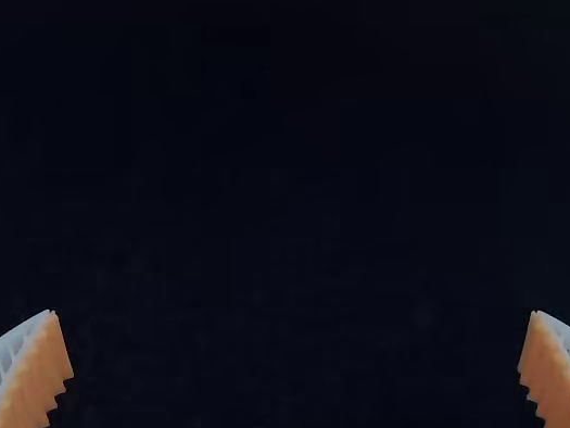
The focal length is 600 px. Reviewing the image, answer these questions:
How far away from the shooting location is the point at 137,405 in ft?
0.773

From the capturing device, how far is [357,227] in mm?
315

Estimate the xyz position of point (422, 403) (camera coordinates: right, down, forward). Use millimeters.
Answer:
(65, 90, 267)

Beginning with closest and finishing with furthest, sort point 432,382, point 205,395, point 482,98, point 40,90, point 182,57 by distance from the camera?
point 205,395, point 432,382, point 40,90, point 182,57, point 482,98

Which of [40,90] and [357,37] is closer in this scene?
[40,90]

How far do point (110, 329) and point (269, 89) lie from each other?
0.177m

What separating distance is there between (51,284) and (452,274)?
0.677ft

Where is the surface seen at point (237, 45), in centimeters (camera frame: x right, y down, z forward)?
(-3.1, -10.9, 37.2)

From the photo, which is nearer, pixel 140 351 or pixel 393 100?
pixel 140 351

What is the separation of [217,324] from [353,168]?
124 millimetres

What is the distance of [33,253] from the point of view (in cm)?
26.1

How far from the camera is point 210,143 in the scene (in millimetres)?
321

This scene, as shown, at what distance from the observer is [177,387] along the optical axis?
0.803 feet

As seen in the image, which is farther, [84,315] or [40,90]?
[40,90]

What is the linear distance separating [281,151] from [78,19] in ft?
0.549

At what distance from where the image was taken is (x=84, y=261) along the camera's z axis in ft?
0.873

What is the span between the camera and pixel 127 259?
272 millimetres

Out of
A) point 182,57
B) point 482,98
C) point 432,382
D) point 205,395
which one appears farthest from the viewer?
point 482,98

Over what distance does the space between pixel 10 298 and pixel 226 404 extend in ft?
0.362

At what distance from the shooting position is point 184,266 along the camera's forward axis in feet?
0.910

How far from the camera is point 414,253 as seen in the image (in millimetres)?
314

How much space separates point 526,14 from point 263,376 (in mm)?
440

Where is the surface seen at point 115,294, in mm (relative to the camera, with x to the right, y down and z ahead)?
(-77, 36, 261)
